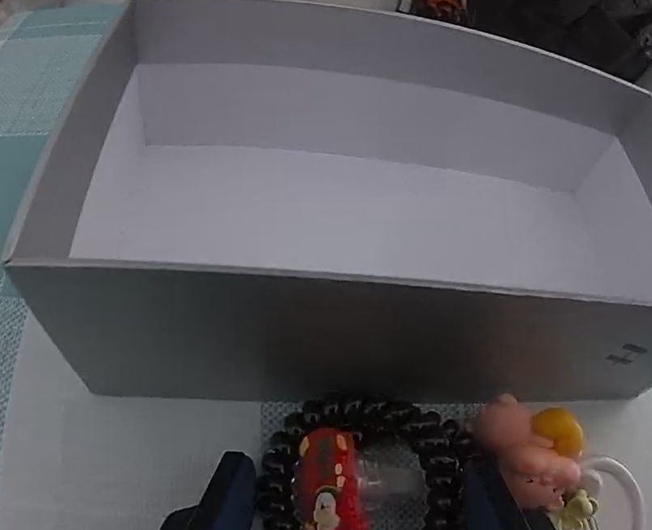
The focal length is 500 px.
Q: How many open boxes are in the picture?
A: Just one.
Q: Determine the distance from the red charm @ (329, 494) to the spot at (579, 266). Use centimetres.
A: roughly 13 centimeters
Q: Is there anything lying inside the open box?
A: No, the visible inside of the box is empty.
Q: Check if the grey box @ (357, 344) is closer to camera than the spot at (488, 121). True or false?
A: true
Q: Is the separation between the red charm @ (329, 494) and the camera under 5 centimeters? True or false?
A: false
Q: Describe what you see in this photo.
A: An open box with grey sides and a pale interior sits on a white and teal cloth. In front of it, near the bottom of the view, are a black coiled loop, a red item with a cartoon picture on it, and small pink and yellow figures beside a white loop. Dark gripper fingers reach in from the bottom edge.
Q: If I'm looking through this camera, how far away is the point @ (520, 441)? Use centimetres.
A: I'd say 12 centimeters.
